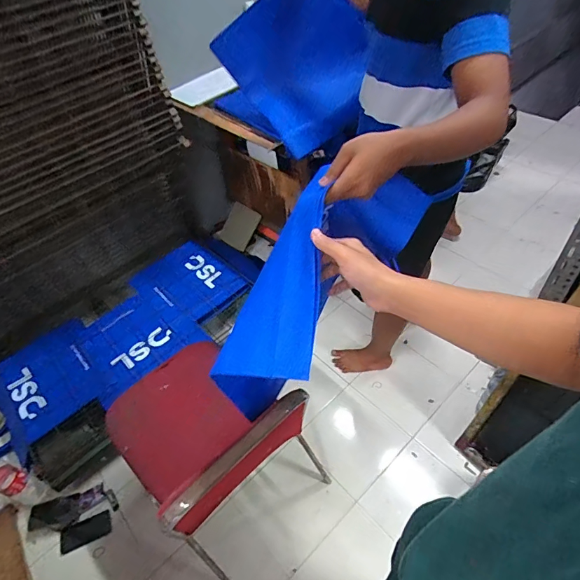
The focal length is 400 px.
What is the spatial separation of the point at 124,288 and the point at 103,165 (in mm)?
597

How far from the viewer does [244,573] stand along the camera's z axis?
46.23 inches

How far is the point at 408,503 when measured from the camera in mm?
1309

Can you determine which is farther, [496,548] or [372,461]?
[372,461]

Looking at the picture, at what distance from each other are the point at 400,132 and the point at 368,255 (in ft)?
0.583

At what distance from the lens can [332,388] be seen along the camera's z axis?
156.4 centimetres

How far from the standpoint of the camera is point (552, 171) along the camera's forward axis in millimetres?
2285

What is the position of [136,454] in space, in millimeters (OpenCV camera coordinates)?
(-407, 436, 1053)

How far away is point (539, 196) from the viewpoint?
220.6 cm

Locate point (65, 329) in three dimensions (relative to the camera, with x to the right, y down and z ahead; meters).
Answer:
(-1.004, 0.177, 1.772)

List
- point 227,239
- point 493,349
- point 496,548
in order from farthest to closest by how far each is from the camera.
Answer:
point 227,239, point 493,349, point 496,548

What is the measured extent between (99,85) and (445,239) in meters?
1.667

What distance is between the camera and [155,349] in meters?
1.602

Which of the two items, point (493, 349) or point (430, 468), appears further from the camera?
point (430, 468)

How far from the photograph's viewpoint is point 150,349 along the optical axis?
62.99 inches

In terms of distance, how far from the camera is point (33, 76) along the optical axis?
1.255 meters

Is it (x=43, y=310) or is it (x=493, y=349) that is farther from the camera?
(x=43, y=310)

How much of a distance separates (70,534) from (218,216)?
1439mm

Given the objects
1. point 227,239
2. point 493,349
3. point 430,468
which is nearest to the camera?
point 493,349

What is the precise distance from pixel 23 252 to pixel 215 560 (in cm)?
134.7

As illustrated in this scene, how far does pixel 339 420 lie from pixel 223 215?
1.180 m

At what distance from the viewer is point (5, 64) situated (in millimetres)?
1204

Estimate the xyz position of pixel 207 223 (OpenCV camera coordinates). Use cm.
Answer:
(-42.4, -34.5, 204.1)
